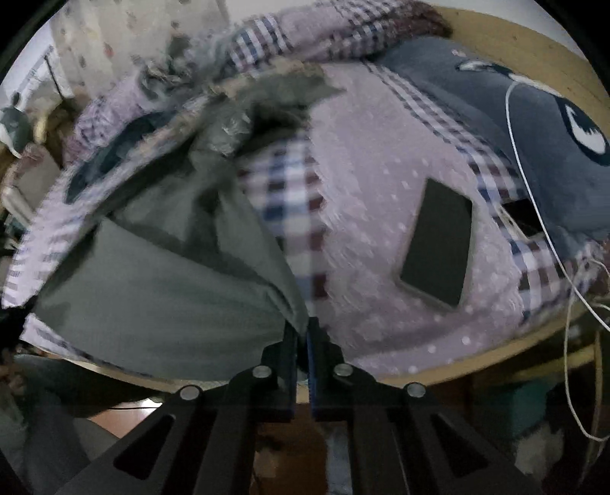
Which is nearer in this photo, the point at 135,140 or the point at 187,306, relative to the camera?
the point at 187,306

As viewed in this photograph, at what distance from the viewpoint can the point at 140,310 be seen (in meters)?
0.195

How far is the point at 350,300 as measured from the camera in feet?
0.694

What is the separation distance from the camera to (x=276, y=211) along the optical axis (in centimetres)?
26.2

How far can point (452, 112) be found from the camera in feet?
1.272

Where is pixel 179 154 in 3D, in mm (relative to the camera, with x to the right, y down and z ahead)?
(-210, -190, 334)

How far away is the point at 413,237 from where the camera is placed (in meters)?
0.225

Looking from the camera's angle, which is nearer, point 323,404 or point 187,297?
point 323,404

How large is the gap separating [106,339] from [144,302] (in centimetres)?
7.9

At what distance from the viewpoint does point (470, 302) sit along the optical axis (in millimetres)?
204

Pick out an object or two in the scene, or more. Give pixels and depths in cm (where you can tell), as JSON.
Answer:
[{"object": "dark phone", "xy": [438, 248], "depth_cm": 22.0}, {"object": "dotted lilac cover", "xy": [374, 152], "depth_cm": 30.6}, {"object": "dark blue cushion", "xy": [495, 114]}]

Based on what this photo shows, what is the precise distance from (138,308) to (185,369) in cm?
8.3

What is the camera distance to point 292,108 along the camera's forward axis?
40.0cm

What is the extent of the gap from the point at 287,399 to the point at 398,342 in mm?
178

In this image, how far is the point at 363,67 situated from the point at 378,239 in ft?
2.723

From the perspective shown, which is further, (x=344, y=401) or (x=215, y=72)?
(x=215, y=72)

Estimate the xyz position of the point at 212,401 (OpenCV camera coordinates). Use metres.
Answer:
(-0.030, 0.047, 0.066)

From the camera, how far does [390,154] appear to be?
299 millimetres
